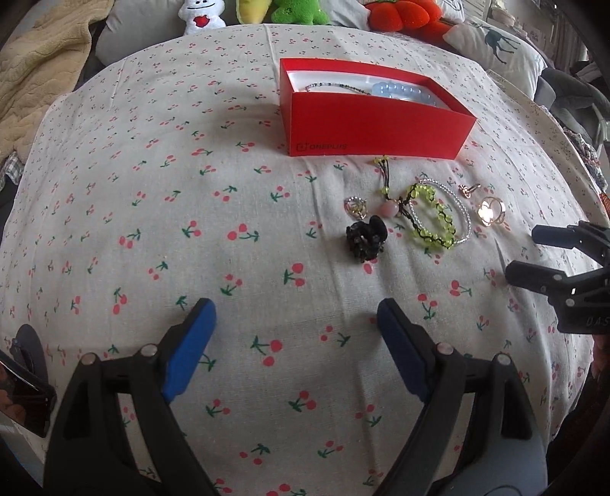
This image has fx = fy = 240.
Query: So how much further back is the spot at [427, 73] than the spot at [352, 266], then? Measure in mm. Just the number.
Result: 200
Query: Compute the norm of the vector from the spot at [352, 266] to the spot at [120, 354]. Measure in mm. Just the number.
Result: 146
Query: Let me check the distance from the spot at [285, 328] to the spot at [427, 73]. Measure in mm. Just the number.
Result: 521
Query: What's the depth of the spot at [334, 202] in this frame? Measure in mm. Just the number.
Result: 154
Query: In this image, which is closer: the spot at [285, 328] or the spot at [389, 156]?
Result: spot at [285, 328]
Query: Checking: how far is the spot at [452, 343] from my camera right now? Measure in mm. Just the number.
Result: 101
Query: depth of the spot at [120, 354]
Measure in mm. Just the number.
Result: 95
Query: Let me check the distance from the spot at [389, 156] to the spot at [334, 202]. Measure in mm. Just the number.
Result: 81
